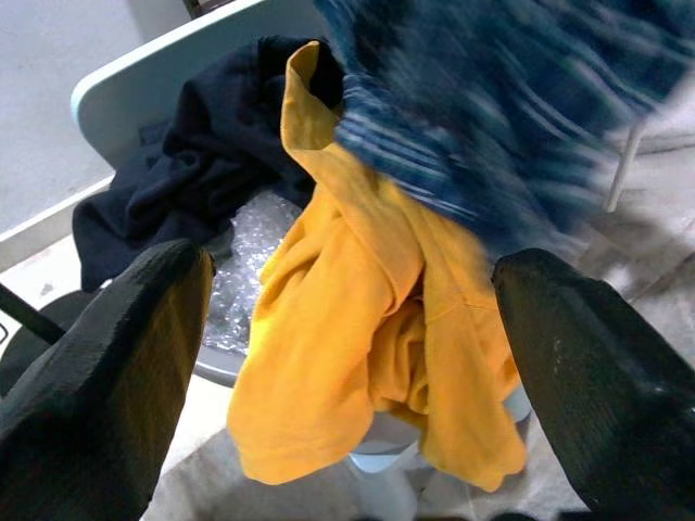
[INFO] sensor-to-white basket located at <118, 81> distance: 0.40 m.
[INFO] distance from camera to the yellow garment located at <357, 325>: 0.19 m.
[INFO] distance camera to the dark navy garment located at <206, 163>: 0.33 m.
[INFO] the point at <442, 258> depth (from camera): 0.20 m.
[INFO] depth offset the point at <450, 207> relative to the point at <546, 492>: -0.51 m.
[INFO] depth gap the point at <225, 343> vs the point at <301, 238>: 0.05 m.
